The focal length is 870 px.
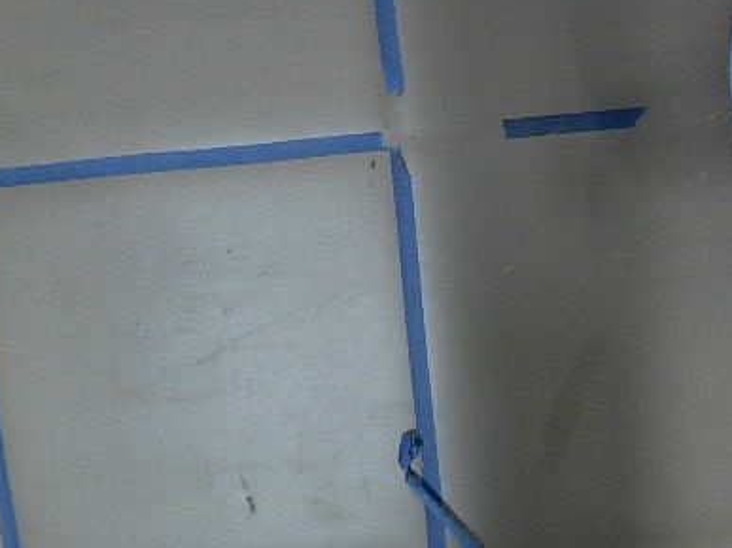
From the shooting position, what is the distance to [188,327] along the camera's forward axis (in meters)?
0.488

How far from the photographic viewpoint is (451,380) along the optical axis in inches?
18.90

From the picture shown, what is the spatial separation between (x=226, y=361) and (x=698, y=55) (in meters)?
0.301

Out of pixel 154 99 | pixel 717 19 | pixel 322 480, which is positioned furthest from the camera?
pixel 322 480

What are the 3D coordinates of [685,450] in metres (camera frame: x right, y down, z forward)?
(0.177, 0.098, 0.475)

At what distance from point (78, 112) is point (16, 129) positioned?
0.114 ft

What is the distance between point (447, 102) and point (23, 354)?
0.882 feet

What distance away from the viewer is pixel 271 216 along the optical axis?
0.473 m

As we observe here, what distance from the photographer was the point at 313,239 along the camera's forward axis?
473mm

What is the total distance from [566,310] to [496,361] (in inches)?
1.86

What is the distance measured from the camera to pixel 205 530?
50.9 cm

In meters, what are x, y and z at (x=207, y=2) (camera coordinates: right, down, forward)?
(-0.081, -0.140, 0.456)

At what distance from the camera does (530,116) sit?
1.476ft

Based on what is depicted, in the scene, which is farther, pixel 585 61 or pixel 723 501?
pixel 723 501

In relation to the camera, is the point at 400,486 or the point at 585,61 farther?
the point at 400,486

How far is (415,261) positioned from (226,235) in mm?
102

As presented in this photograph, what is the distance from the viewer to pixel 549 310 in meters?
0.468

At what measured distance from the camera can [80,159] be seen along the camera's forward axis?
47.7cm

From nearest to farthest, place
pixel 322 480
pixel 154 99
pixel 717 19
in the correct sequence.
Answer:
1. pixel 717 19
2. pixel 154 99
3. pixel 322 480

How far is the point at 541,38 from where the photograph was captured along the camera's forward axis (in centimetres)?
44.2

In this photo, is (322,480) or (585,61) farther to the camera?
(322,480)

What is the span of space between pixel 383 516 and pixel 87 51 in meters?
0.297

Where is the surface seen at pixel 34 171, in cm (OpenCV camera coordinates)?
(-17.4, -5.5, 48.0)
